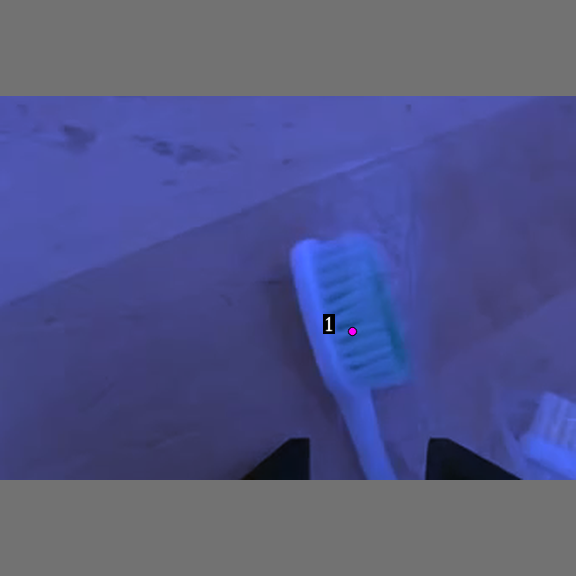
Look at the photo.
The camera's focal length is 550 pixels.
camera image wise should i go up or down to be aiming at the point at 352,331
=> up
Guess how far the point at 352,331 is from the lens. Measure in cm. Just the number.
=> 10.1
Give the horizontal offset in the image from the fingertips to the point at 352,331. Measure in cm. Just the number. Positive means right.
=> -0.3
